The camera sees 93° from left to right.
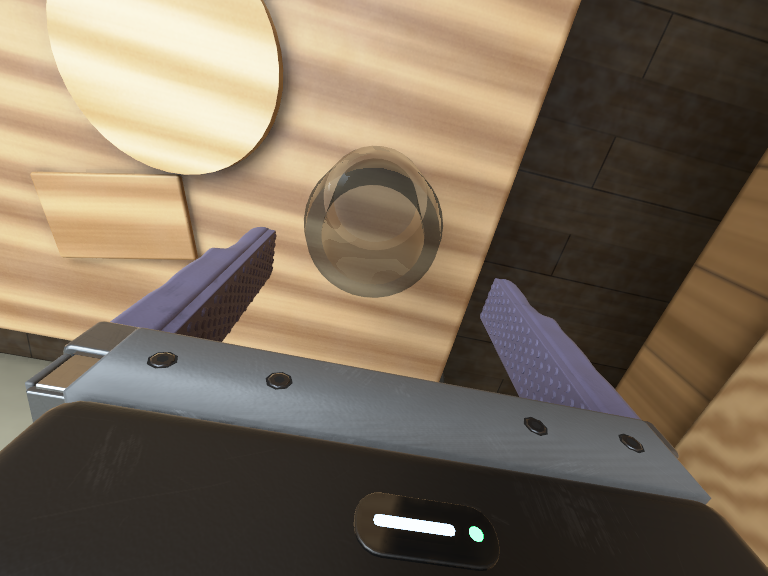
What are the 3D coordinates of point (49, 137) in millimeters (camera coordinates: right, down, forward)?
(-287, -129, 313)

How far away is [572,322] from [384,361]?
3.387ft

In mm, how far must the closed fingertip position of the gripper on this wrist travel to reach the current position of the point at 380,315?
206

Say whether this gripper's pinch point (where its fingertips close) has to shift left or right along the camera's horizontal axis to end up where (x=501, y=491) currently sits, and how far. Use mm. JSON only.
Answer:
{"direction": "right", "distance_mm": 18}

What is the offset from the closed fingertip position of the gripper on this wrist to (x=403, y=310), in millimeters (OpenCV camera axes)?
(21, 30, 201)

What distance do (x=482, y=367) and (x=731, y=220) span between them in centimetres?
90.7

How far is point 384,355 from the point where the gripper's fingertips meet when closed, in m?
0.239

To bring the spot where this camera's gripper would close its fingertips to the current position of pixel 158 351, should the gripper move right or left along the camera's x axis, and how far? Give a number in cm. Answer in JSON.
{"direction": "left", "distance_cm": 4.1}

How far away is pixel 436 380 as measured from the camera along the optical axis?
16.79 inches

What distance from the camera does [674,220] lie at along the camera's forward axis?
1082 mm

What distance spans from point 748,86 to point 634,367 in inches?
35.62

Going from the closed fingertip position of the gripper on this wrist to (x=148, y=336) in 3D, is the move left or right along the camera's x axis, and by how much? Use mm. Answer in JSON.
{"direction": "left", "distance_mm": 45}

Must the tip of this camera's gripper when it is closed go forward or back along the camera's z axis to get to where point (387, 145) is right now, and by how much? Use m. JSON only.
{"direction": "forward", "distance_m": 0.132}

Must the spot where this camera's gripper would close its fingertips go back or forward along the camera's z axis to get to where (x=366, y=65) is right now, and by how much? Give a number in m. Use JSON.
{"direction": "forward", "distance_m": 0.107}

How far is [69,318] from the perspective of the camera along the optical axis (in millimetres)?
388

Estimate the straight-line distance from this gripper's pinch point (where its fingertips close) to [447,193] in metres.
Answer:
0.180

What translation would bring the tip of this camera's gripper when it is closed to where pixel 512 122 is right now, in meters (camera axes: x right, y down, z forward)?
(0.110, -0.135, 0.125)

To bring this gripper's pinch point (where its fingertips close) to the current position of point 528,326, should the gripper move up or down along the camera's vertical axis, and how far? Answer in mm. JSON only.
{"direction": "down", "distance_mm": 21}

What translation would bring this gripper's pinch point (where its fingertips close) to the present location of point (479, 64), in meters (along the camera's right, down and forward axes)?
(0.077, -0.173, 0.107)

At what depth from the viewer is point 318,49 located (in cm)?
28.7
